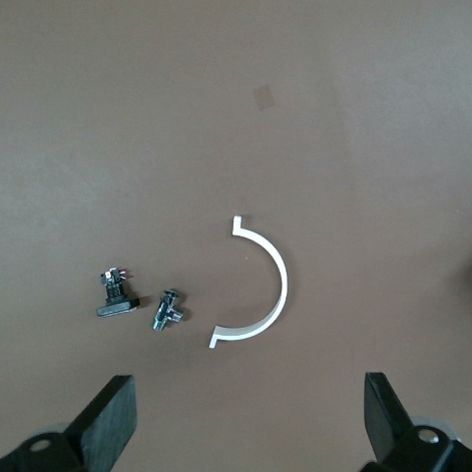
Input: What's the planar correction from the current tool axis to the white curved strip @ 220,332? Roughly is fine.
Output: 7 centimeters to the left, 11 centimeters down.
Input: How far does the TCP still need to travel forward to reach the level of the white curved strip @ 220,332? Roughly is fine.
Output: Approximately 40 centimeters.
